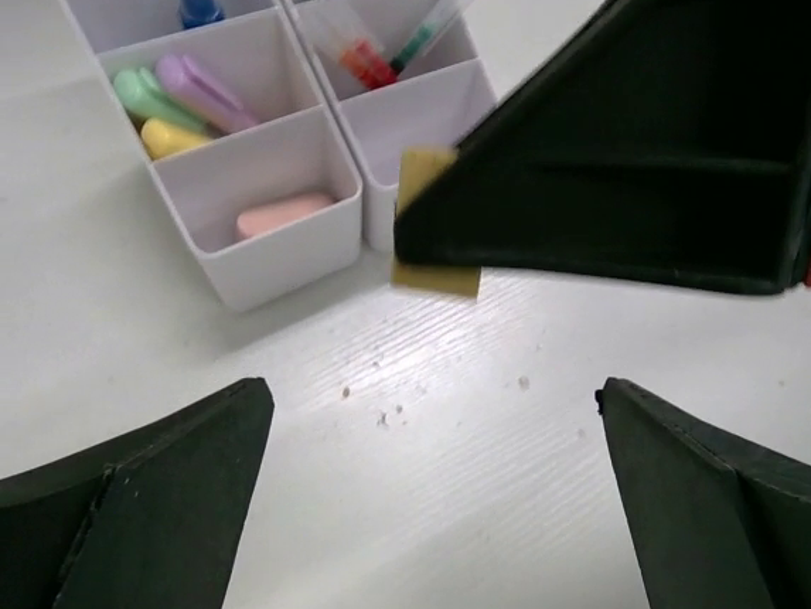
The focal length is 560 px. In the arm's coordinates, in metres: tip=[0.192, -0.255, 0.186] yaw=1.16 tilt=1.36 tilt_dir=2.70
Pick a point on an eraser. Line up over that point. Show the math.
Eraser: pixel (425, 174)
Where the gripper would land: (402, 502)
Gap right in the image ≈ -0.008 m, after correcting for the viewing angle (in raw pixels, the point is right of the landing spot)
Gap up in the image ≈ 0.029 m
Image right, in the arm's axes = (cos(yaw), sin(yaw)) = (cos(1.16), sin(1.16)) = (0.399, 0.917)
Image up, in the arm's axes = (-sin(yaw), cos(yaw)) = (-0.917, 0.399)
Move = gap right · image right + gap up · image up = -0.008 · (0.399, 0.917) + 0.029 · (-0.917, 0.399) = (-0.030, 0.004) m
Target = tip + move = (0.192, -0.255) + (-0.030, 0.004) = (0.162, -0.251) m
Length of the move = √((-0.030)² + 0.004²) = 0.030 m
Lined up before the move (within 0.02 m)? 0.030 ≥ 0.02, so no
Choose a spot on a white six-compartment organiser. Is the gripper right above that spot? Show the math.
White six-compartment organiser: pixel (283, 272)
Where the gripper would land: (402, 502)
Gap right in the image ≈ -0.076 m
Gap up in the image ≈ 0.122 m
Image right, in the arm's axes = (cos(yaw), sin(yaw)) = (cos(1.16), sin(1.16)) = (0.399, 0.917)
Image up, in the arm's axes = (-sin(yaw), cos(yaw)) = (-0.917, 0.399)
Move = gap right · image right + gap up · image up = -0.076 · (0.399, 0.917) + 0.122 · (-0.917, 0.399) = (-0.142, -0.021) m
Target = tip + move = (0.192, -0.255) + (-0.142, -0.021) = (0.050, -0.276) m
Length of the move = √((-0.142)² + (-0.021)²) = 0.144 m
Lined up (within 0.02 m)? 0.144 ≥ 0.02, so no
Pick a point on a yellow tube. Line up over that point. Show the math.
Yellow tube: pixel (169, 138)
Where the gripper would land: (402, 502)
Gap right in the image ≈ -0.126 m
Gap up in the image ≈ 0.152 m
Image right, in the arm's axes = (cos(yaw), sin(yaw)) = (cos(1.16), sin(1.16)) = (0.399, 0.917)
Image up, in the arm's axes = (-sin(yaw), cos(yaw)) = (-0.917, 0.399)
Move = gap right · image right + gap up · image up = -0.126 · (0.399, 0.917) + 0.152 · (-0.917, 0.399) = (-0.190, -0.055) m
Target = tip + move = (0.192, -0.255) + (-0.190, -0.055) = (0.002, -0.310) m
Length of the move = √((-0.190)² + (-0.055)²) = 0.198 m
Lined up before the move (within 0.02 m)? 0.198 ≥ 0.02, so no
